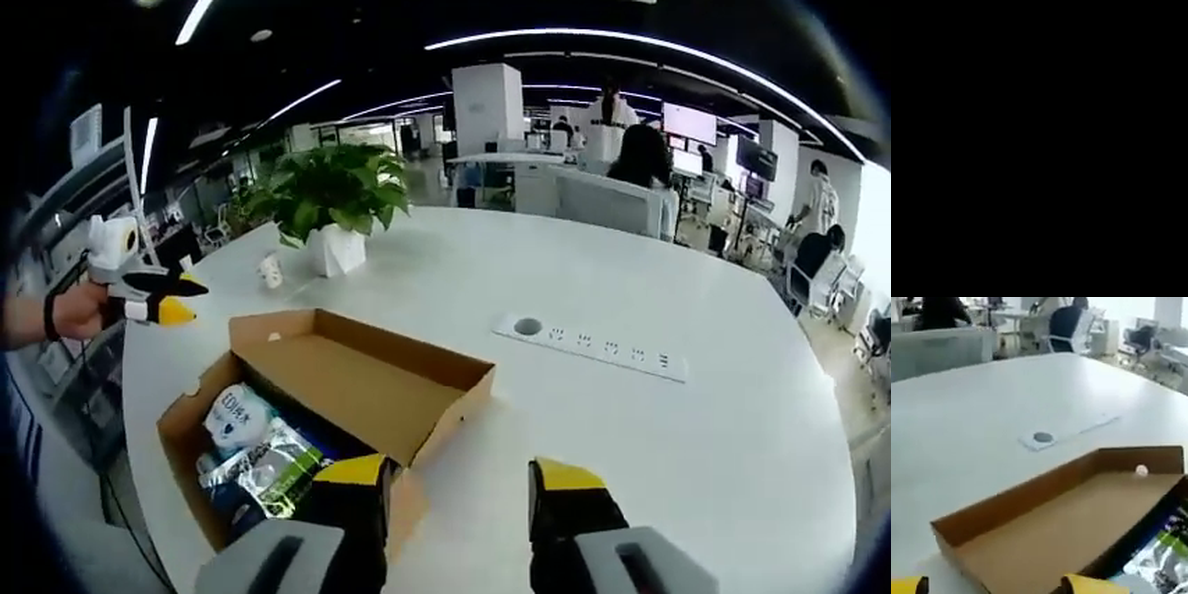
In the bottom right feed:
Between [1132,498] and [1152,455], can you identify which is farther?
[1152,455]

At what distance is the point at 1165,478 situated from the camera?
1.110 feet

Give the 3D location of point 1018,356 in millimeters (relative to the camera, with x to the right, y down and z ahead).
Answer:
(-288, -1427, 4175)

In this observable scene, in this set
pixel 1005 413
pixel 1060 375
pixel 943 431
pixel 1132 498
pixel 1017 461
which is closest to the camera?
pixel 1132 498

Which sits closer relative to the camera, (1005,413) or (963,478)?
(963,478)

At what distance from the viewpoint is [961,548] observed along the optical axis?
0.281 meters

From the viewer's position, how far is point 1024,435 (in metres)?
0.561

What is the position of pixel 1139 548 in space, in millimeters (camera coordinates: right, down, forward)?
(112, 108, 265)

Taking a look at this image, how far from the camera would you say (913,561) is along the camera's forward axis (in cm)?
27.9

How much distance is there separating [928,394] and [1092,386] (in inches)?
20.30

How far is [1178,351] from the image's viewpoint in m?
2.280

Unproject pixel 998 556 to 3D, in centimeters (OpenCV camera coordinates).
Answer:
(-3.8, 11.2, 25.5)

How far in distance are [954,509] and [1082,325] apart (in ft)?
10.618

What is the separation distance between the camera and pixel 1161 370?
4238 millimetres

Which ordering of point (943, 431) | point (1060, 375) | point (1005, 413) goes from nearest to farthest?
point (943, 431) → point (1005, 413) → point (1060, 375)

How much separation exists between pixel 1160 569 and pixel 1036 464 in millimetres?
286

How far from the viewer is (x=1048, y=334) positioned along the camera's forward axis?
323.9 cm

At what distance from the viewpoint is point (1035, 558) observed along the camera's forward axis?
0.239 m

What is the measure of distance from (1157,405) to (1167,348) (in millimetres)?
4118

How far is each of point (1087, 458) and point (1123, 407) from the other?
1.239 feet

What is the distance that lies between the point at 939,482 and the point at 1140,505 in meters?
0.300

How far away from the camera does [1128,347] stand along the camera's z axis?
183.01 inches
